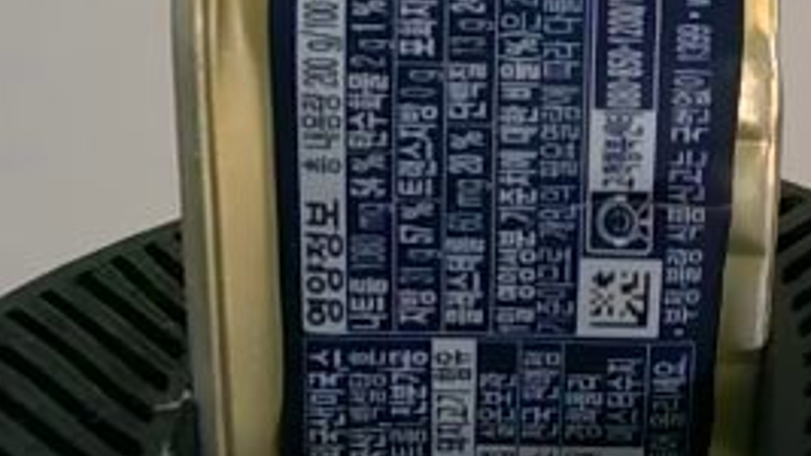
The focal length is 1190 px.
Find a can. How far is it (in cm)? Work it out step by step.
Pixel: (478, 92)
Opposite edges: (192, 319), (766, 319)
Size in the image = 766 - 192 = 574 px
Physical size ≈ 4.8 cm
Distance = focal length · physical size / size in the image = 1190 · 4.8 / 574 = 10.0 cm
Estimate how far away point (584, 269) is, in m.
0.098
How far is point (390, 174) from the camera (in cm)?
9.5
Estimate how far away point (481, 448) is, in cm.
10.1
